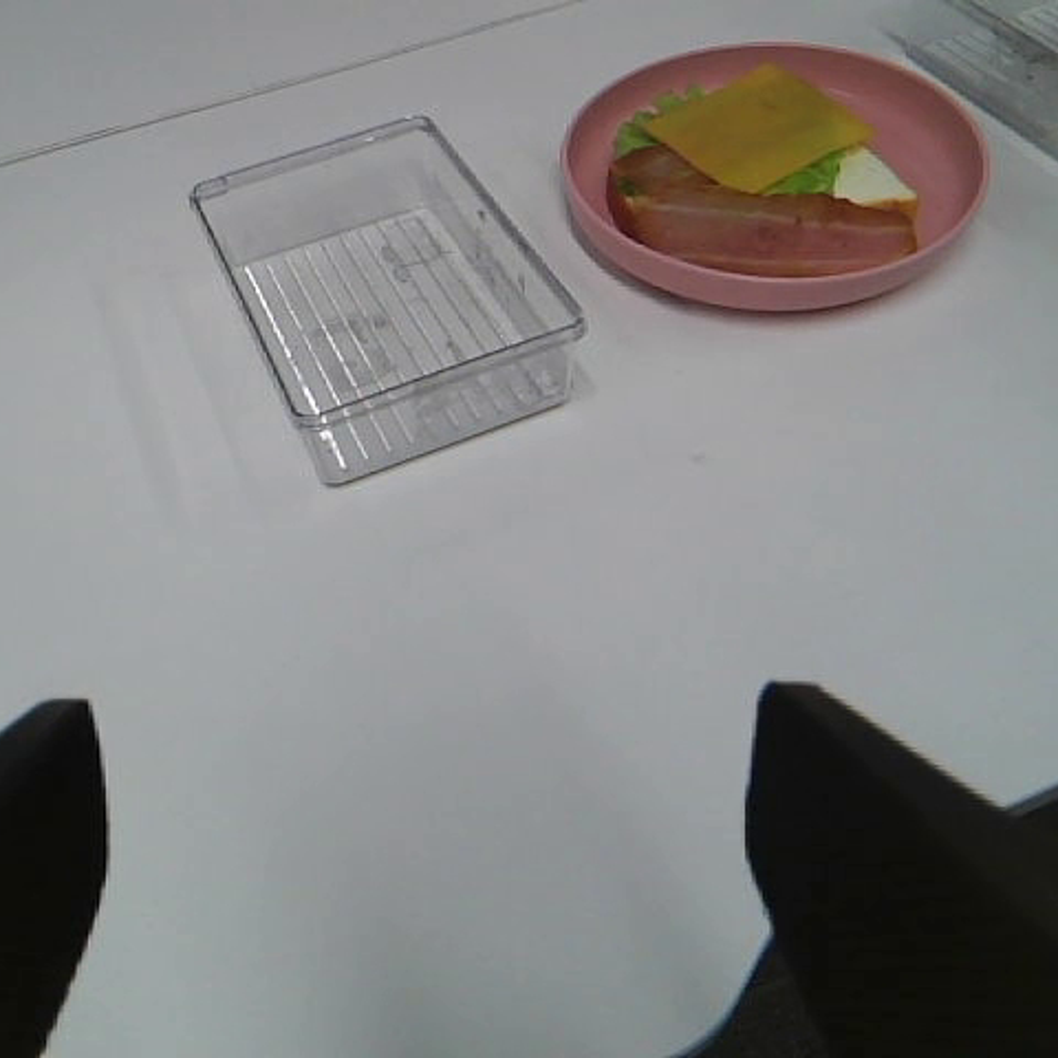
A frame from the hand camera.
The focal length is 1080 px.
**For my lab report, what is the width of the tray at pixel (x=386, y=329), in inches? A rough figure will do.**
I'd say 5 in.

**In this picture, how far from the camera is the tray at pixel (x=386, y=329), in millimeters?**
Roughly 542 mm.

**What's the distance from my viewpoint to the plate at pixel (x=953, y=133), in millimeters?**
Close to 560 mm.

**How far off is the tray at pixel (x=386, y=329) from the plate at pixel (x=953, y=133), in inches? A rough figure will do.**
Around 12 in, point to point.

